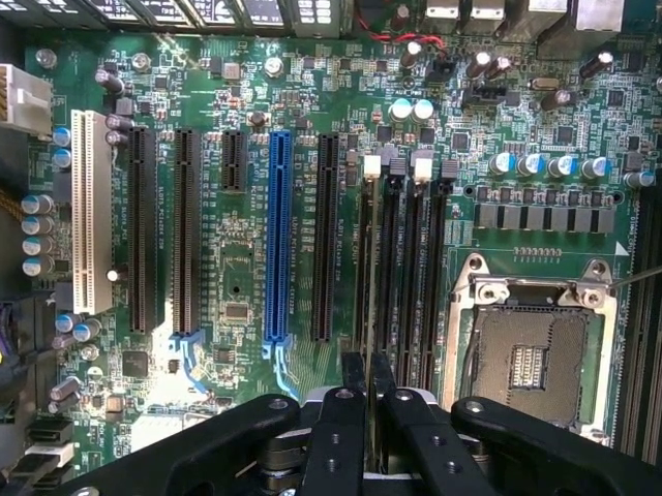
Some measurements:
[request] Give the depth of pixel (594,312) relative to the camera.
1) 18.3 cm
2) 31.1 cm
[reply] 1)
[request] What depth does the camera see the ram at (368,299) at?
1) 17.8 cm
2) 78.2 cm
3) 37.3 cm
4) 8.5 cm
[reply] 1)
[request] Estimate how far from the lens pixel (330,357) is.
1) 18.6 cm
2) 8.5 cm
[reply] 1)
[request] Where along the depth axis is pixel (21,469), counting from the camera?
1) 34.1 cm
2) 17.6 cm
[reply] 2)
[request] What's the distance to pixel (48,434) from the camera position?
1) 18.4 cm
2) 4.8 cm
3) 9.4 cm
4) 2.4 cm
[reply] 1)
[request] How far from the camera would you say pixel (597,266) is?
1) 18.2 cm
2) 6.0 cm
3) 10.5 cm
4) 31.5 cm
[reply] 1)
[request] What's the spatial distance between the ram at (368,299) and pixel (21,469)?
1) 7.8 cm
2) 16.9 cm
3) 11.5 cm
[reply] 2)
